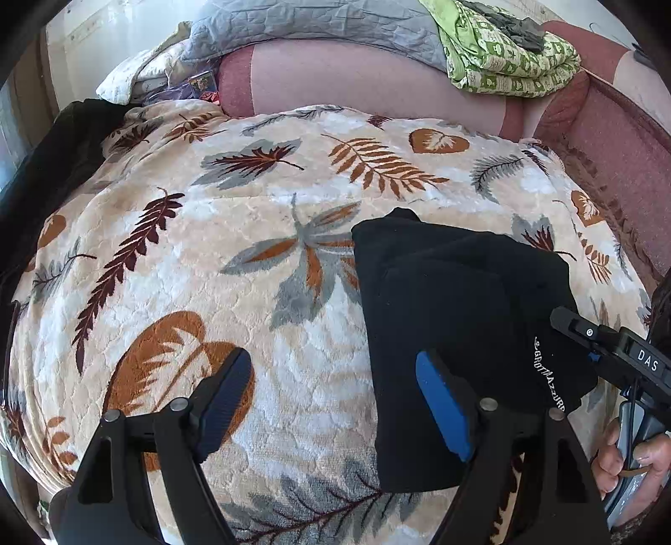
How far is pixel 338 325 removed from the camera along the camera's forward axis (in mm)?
185

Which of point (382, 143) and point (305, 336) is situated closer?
point (305, 336)

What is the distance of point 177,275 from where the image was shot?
20.1 centimetres

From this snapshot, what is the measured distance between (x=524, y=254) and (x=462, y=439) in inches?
6.79

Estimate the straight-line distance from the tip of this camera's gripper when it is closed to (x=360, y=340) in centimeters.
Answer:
5.2

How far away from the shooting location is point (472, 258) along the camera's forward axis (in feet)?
0.545

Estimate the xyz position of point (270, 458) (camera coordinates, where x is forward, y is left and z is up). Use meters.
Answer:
(0.126, 0.038, -0.106)

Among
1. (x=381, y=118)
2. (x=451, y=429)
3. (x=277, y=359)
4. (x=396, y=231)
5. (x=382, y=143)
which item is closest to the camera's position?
(x=451, y=429)

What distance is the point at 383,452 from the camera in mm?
107

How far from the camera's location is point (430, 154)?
0.350m

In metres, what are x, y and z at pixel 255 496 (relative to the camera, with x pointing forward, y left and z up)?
(0.109, 0.047, -0.130)

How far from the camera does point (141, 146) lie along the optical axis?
352mm

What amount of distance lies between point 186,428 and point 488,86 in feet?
2.194

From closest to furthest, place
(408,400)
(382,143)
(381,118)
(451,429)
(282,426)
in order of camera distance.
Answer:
1. (451,429)
2. (408,400)
3. (282,426)
4. (382,143)
5. (381,118)

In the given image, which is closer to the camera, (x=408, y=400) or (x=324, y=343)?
(x=408, y=400)

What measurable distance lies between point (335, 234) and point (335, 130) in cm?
24.7

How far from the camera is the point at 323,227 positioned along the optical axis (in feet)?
0.796

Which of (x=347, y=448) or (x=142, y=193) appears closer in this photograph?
(x=347, y=448)

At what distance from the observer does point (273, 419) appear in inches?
5.54

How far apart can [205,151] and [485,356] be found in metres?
0.443

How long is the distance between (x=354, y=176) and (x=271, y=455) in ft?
0.965

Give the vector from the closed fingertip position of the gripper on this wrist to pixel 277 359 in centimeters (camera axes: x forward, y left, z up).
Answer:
(3.5, 3.8, -1.8)

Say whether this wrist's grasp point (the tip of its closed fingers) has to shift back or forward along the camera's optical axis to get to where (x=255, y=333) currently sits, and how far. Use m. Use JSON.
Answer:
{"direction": "forward", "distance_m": 0.046}

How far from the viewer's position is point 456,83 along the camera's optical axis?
1.259ft

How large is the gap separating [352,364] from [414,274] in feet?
0.237

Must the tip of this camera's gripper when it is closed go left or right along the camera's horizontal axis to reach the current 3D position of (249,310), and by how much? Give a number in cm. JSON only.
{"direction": "left", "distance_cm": 6.3}

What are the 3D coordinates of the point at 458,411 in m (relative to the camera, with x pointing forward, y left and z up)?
(0.069, -0.041, -0.042)
